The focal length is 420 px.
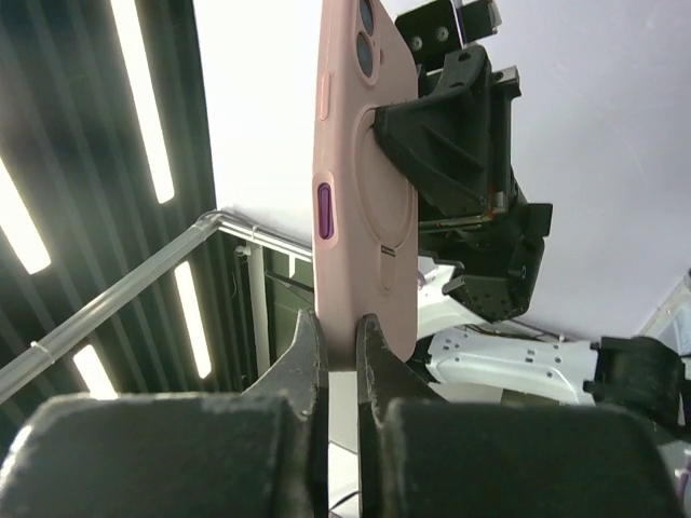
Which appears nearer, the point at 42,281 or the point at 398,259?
the point at 398,259

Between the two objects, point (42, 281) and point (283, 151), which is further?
point (42, 281)

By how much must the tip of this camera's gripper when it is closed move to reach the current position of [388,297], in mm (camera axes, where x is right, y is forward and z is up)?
(17, 16, 6)

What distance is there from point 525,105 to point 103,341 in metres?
2.538

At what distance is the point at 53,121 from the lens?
64.71 inches

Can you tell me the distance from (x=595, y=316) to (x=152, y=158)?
204.9 centimetres

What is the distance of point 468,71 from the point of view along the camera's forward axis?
222 millimetres

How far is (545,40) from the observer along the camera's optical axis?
55.0 cm

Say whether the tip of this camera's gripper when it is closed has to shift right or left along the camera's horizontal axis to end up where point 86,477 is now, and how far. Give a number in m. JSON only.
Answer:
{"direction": "left", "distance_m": 0.018}

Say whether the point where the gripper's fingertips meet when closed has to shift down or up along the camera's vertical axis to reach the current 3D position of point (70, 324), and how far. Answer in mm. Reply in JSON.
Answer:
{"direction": "down", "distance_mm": 87}

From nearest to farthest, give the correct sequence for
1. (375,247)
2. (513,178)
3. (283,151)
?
(375,247) < (513,178) < (283,151)

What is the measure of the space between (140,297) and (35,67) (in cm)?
138.1

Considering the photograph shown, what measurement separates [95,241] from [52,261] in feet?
0.706

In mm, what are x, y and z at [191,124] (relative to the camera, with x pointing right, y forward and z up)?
(-895, 2379, 786)

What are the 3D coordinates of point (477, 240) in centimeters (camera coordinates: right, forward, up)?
(9.4, 31.1, 1.7)

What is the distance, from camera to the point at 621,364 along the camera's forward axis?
418 mm

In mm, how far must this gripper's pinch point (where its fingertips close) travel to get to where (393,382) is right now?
66

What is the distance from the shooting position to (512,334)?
80.5 cm

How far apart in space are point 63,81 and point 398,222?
6.470ft

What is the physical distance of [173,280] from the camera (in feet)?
9.044

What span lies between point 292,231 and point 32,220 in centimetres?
137.9

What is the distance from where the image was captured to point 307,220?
926mm

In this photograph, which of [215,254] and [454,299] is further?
[215,254]

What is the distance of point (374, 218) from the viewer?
16.0 cm

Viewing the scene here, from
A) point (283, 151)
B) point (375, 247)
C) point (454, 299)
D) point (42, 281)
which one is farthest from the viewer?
point (42, 281)

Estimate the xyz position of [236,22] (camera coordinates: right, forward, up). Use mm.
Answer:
(-192, 714, 412)

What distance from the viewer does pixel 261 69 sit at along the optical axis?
751 millimetres
